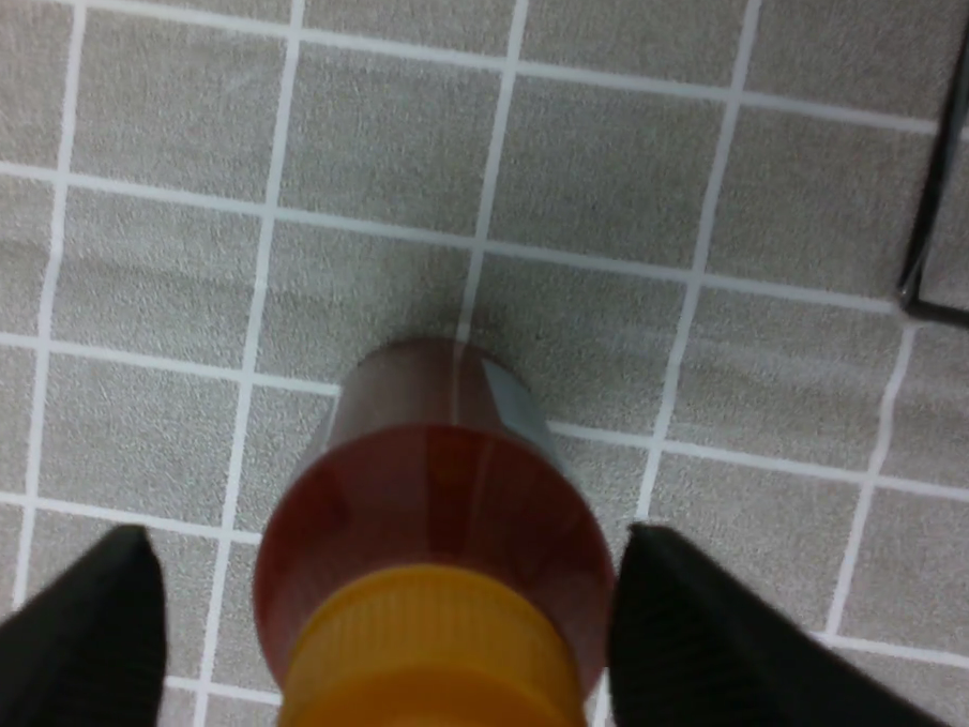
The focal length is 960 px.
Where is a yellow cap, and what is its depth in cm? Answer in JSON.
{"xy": [435, 652], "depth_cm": 8.6}
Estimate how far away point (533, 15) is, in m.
0.218
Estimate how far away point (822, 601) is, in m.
0.231
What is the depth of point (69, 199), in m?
0.232
